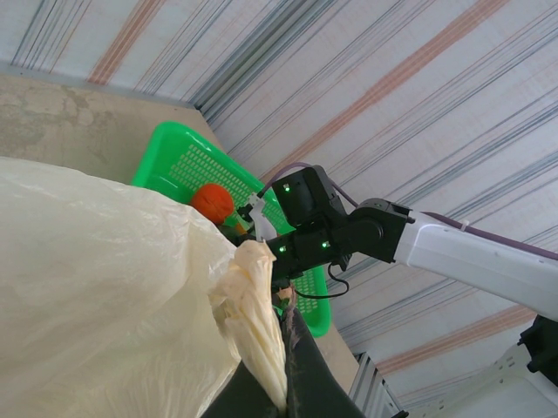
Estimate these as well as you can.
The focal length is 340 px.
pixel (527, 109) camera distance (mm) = 608
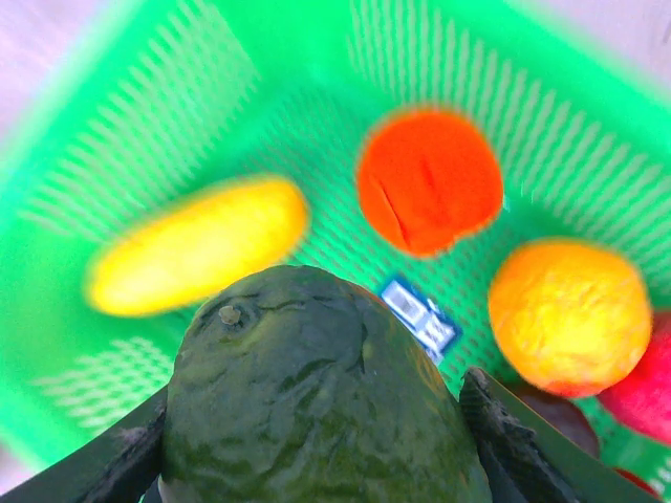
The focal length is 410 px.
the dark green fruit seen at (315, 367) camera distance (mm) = 71
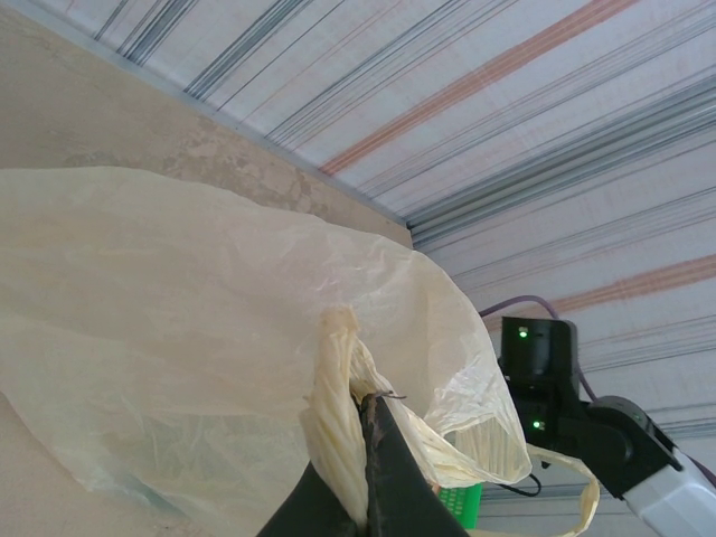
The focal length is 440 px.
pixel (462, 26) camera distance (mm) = 539
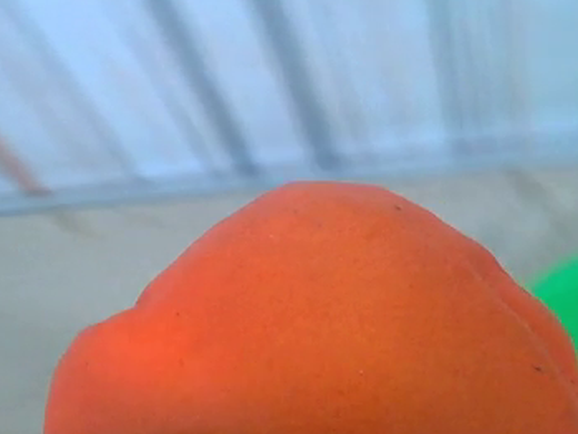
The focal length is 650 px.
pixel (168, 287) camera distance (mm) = 80
